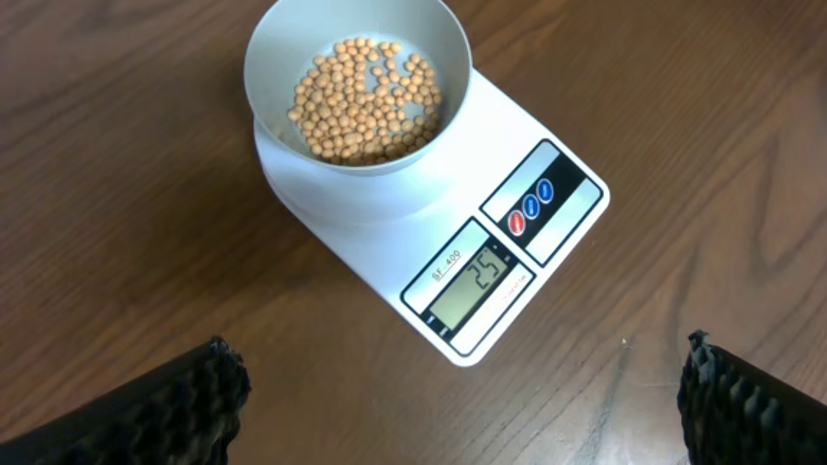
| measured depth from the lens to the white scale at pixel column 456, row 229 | 29.1 cm |
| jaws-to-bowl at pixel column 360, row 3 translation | left: 6.0 cm, up: 5.8 cm, forward: 22.5 cm |
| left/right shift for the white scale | left: 0.5 cm |
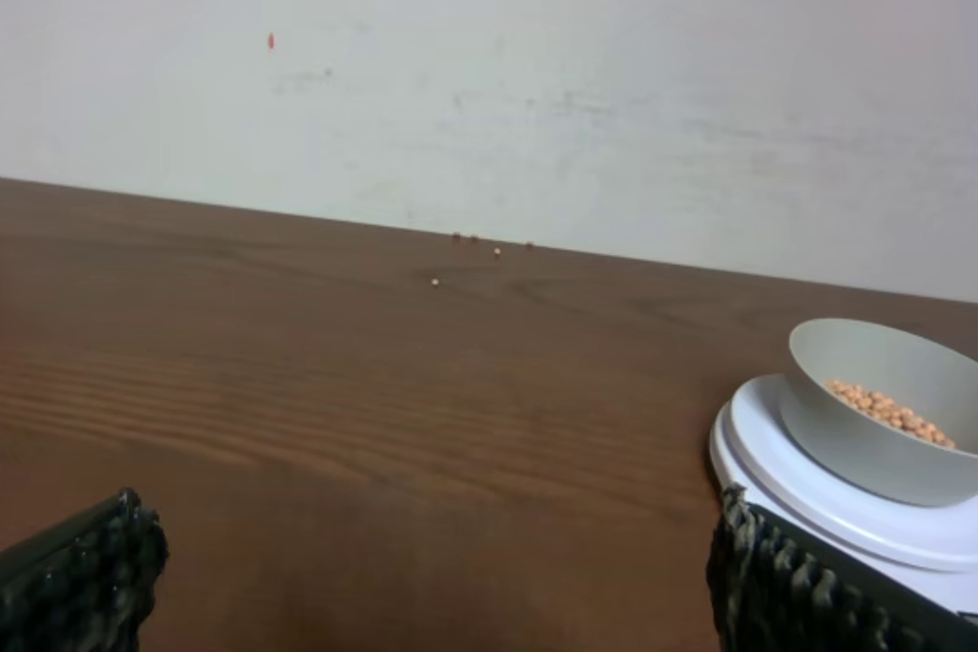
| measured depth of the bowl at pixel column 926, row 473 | 26.8 cm |
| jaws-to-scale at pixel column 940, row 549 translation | right: 23.7 cm, down: 14.4 cm, forward: 13.1 cm |
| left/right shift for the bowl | right: 22.5 cm |
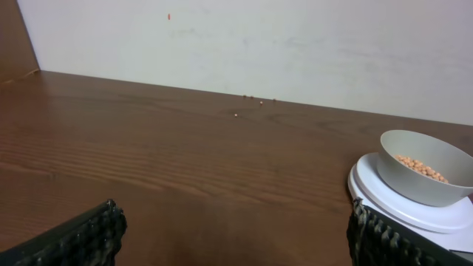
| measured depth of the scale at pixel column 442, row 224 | 27.6 cm |
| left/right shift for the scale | right: 23.8 cm |
